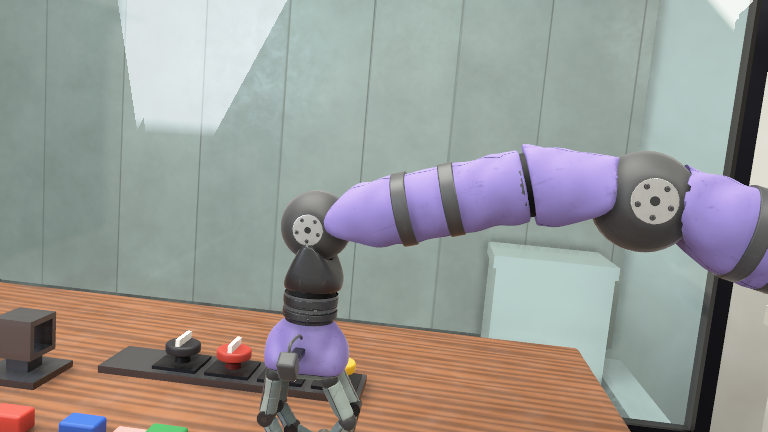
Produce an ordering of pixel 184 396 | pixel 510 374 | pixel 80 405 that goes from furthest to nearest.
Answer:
pixel 510 374 > pixel 184 396 > pixel 80 405

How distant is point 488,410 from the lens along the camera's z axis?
2.947ft

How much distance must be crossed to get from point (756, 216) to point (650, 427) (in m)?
1.12

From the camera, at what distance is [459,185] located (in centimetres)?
60.1

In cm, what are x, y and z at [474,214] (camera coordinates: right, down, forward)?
(8.8, -0.1, 60.3)

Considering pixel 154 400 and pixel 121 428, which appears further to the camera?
pixel 154 400

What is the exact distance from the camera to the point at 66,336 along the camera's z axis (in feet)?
3.43

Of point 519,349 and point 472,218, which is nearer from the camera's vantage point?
point 472,218

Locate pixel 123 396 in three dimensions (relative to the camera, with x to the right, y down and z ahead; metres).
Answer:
(-0.355, 0.246, 0.841)

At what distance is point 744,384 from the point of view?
2.19 m

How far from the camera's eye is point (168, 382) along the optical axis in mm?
898

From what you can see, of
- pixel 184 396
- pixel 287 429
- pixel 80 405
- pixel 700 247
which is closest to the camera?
pixel 700 247

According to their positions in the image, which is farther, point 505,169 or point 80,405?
point 80,405

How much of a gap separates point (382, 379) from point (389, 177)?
17.94 inches

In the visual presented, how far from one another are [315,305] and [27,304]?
0.83 meters

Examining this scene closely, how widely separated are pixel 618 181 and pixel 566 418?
0.46 m

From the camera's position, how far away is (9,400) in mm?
801

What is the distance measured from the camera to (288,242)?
25.28 inches

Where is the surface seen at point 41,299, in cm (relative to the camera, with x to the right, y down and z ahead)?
(-68.6, 16.7, 123.6)

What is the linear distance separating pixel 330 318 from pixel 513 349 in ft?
2.05

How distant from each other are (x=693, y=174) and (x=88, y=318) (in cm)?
104.0

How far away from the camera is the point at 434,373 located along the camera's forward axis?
1.02 meters

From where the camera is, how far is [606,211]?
57.7 centimetres
